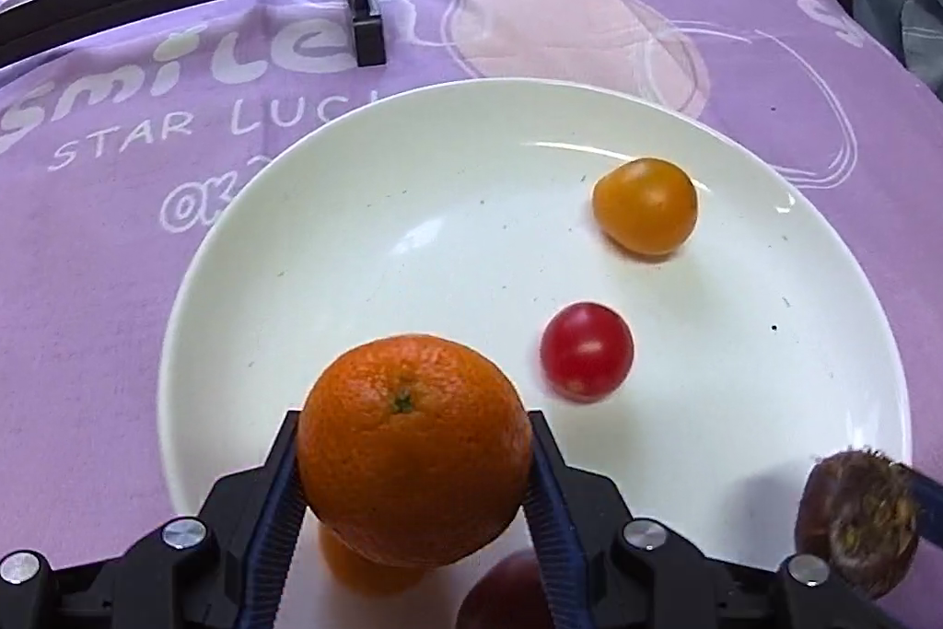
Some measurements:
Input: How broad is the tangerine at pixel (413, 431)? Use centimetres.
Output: 4.2
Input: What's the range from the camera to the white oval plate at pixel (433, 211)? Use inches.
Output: 8.9
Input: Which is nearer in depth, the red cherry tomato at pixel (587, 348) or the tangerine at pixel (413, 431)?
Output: tangerine
